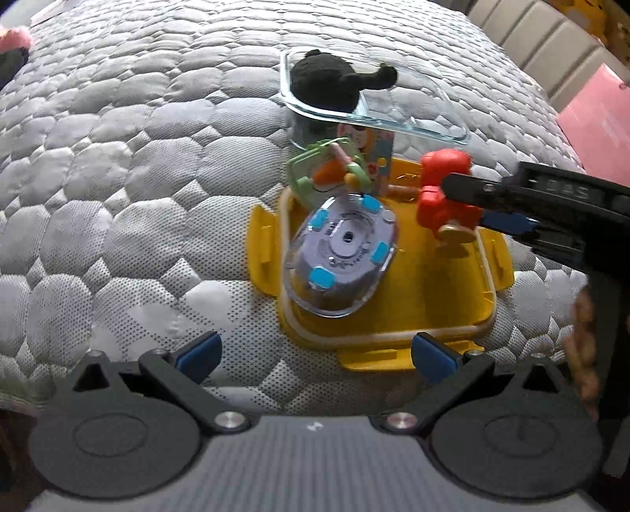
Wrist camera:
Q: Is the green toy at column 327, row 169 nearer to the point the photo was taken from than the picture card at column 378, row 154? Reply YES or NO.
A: YES
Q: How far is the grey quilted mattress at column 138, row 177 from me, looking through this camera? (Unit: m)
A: 0.208 m
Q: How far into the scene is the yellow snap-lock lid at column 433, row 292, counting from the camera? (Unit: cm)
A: 21.4 cm
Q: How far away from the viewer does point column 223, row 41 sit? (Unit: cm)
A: 31.9 cm
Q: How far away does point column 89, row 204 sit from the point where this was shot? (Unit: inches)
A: 7.4 in
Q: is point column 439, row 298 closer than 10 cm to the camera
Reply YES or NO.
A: NO
